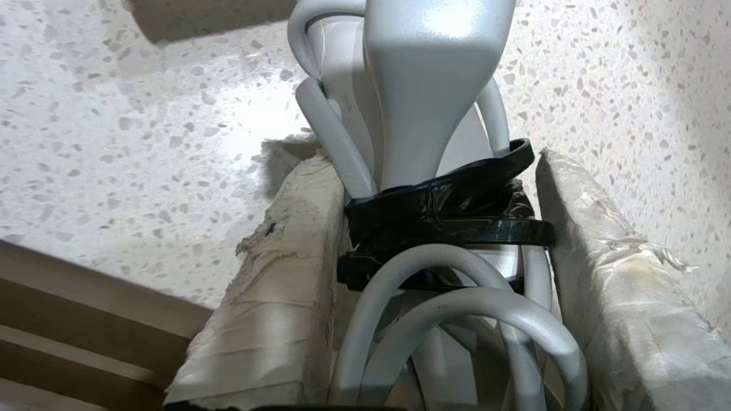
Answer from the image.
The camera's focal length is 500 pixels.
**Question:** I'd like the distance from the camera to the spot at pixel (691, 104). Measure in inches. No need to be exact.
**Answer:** Approximately 10 in.

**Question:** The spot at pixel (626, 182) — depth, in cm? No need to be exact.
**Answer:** Approximately 25 cm.

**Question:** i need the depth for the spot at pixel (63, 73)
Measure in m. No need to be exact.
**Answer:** Approximately 0.20 m.

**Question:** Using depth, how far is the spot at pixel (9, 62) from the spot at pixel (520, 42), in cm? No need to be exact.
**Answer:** Approximately 21 cm.

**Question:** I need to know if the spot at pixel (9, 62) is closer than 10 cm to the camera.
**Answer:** No.

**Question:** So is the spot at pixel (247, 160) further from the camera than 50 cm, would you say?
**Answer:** No.

